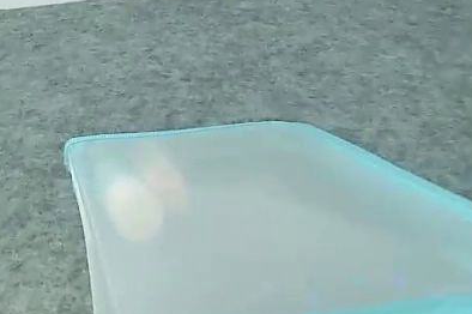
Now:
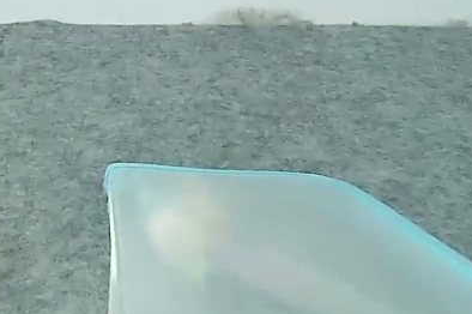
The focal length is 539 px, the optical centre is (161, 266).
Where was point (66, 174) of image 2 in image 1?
[8, 164]
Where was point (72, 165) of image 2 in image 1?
[13, 154]
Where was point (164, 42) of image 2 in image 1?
[98, 17]
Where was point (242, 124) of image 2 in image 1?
[184, 90]
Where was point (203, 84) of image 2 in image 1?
[140, 55]
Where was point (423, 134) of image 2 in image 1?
[368, 79]
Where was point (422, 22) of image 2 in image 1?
out of view
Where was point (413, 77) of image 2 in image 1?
[354, 22]
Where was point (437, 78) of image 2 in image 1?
[378, 20]
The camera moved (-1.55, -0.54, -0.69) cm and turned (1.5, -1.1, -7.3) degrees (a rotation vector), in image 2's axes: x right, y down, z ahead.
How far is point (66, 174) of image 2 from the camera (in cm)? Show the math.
Match in image 1: (8, 164)
Lens distortion: small
Corrected for the turn = (8, 164) rotated by (-1.5, 1.1, 7.3) degrees = (33, 161)
Parallax in x = 33 - 66 = -33 px
Pixels from centre = 33 - 161 = -128 px
Depth = (focal length * move right - pixels from centre * move ahead) / parallax = (539 * (-1.55) - (-128) * (-0.69)) / (-33) = (-835.45 - 88.32) / (-33) = -923.77 / (-33) = 28.0 cm
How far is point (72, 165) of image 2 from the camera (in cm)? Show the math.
Match in image 1: (13, 154)
Lens distortion: small
Corrected for the turn = (13, 154) rotated by (-1.5, 1.1, 7.3) degrees = (39, 152)
Parallax in x = 39 - 72 = -33 px
Pixels from centre = 39 - 161 = -122 px
Depth = (focal length * move right - pixels from centre * move ahead) / parallax = (539 * (-1.55) - (-122) * (-0.69)) / (-33) = (-835.45 - 84.18) / (-33) = -919.63 / (-33) = 27.9 cm
